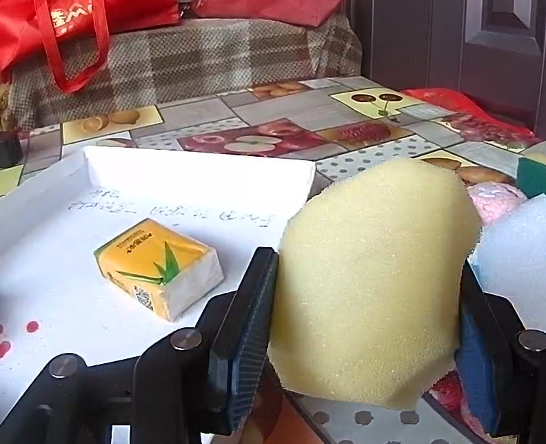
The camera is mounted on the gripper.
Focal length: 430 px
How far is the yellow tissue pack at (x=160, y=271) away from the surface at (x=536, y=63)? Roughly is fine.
Around 78 centimetres, point to point.
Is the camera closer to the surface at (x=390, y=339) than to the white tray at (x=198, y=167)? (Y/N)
Y
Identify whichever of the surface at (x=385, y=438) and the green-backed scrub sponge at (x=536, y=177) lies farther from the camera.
Farther: the green-backed scrub sponge at (x=536, y=177)
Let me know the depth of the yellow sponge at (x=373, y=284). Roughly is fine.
9 centimetres, roughly.
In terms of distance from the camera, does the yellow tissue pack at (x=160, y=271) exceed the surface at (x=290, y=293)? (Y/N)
Y
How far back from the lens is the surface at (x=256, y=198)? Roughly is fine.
Roughly 36 centimetres.
